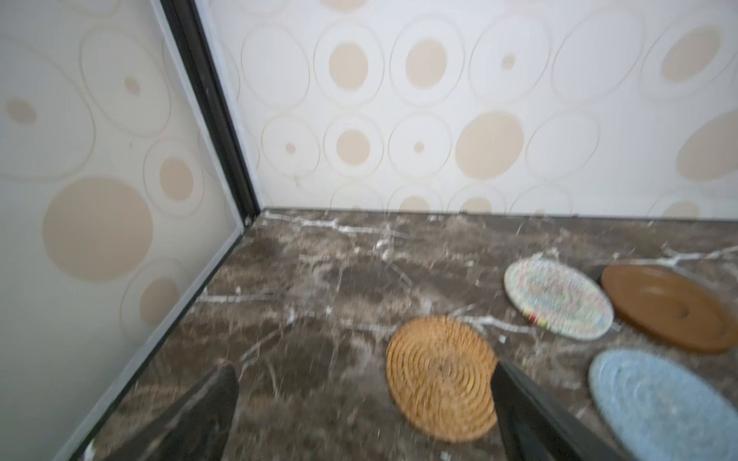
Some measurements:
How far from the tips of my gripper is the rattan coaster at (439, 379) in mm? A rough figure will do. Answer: 171
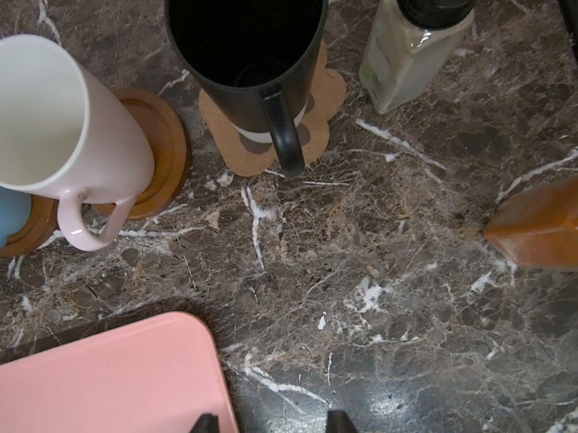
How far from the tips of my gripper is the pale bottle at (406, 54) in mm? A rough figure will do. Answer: 207
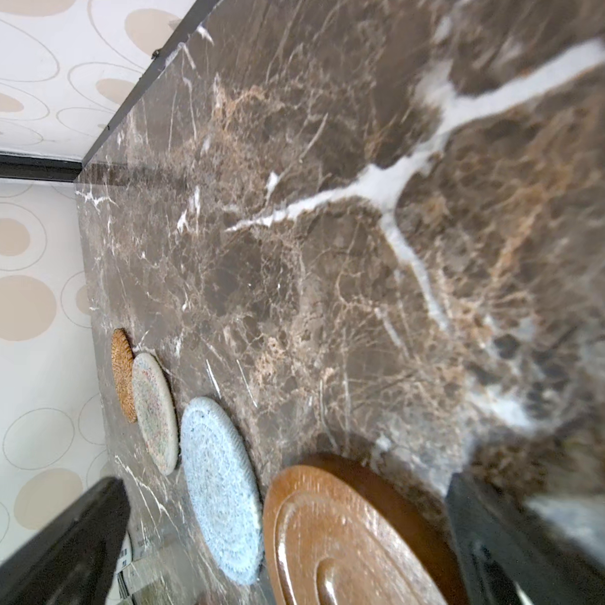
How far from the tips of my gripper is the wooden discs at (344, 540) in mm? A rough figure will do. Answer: 46
